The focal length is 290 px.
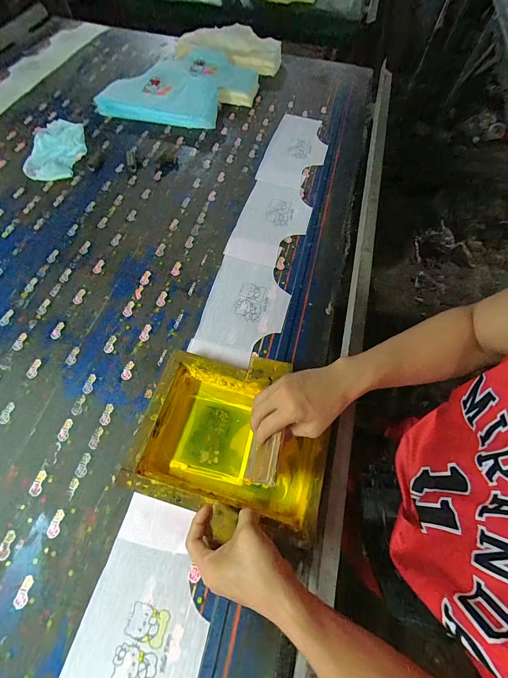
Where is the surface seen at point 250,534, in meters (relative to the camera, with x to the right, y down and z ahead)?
(-0.004, 0.215, 0.324)

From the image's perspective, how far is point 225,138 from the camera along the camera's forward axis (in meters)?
0.801

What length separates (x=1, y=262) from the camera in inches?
23.44

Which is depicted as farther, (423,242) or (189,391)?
(423,242)

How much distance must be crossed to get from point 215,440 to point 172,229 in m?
0.458

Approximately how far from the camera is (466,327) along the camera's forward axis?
38.5 cm

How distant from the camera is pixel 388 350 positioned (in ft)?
1.286

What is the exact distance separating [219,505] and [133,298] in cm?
39.6

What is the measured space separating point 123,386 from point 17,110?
92.8cm

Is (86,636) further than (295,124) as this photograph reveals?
No

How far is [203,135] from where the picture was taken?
2.619 ft

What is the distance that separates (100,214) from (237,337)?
0.435 m

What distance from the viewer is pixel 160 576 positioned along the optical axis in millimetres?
385

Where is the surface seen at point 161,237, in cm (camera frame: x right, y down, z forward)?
(-19.8, -21.7, 63.4)

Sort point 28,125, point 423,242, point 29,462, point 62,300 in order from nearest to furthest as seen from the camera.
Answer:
point 29,462, point 62,300, point 28,125, point 423,242

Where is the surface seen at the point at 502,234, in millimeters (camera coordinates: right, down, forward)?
(1620, -683, 1922)

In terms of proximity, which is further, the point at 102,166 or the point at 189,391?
the point at 102,166

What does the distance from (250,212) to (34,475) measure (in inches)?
24.73

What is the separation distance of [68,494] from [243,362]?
0.324 metres

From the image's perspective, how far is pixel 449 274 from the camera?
177.5 centimetres

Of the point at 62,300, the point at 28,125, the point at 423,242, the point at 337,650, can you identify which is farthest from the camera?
the point at 423,242

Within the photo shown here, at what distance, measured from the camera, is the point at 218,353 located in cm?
52.6

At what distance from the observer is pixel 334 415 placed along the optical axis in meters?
0.361
